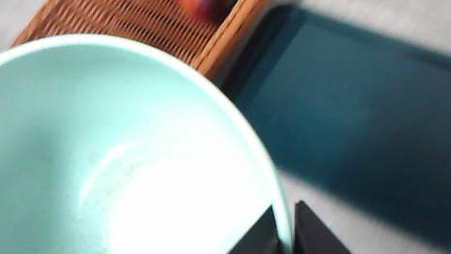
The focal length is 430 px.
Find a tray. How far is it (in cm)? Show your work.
Position in the image: (424, 137)
Edge pixels: (349, 202), (408, 44)
Apparent size = sqrt((408 - 349)^2 + (202 - 44)^2) = 169 px
True size: about 15.4 cm
Depth = focal length * true size / apparent size = 430 * 15.4 / 169 = 39.2 cm
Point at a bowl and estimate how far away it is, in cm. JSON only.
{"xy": [122, 175], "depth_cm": 16.2}
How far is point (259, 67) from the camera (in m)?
0.418
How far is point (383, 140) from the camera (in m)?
0.366
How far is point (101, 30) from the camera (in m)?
0.461
